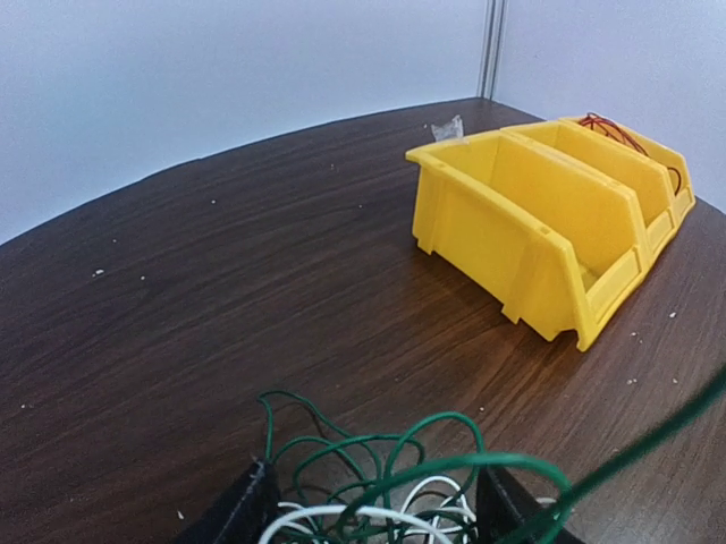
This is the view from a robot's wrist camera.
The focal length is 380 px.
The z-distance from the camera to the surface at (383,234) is 12.8 in.
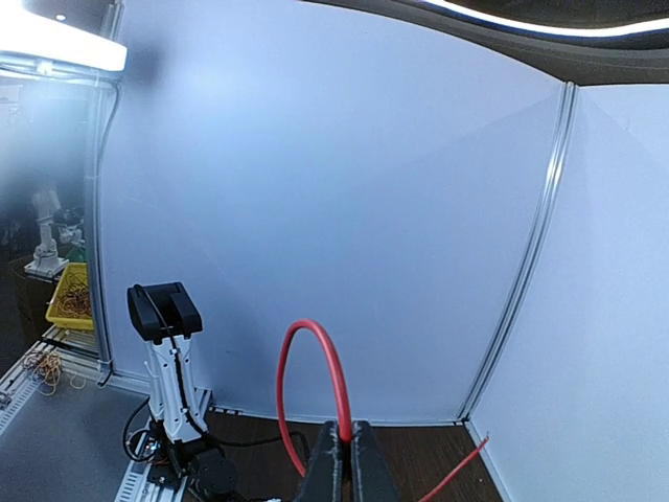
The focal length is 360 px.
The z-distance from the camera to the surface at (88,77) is 18.4 in.
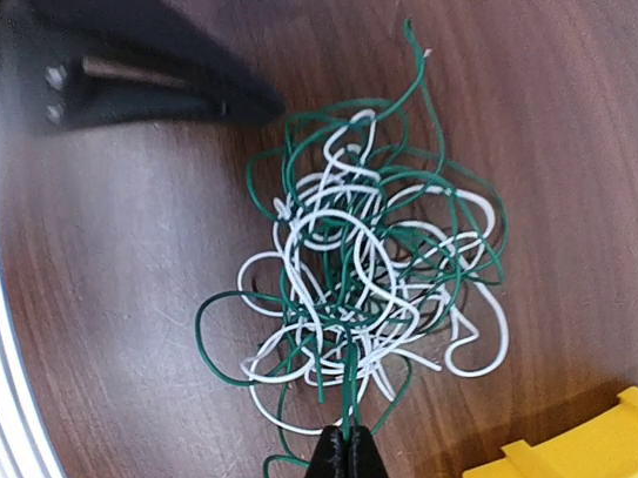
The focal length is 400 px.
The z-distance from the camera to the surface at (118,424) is 7.7 in.
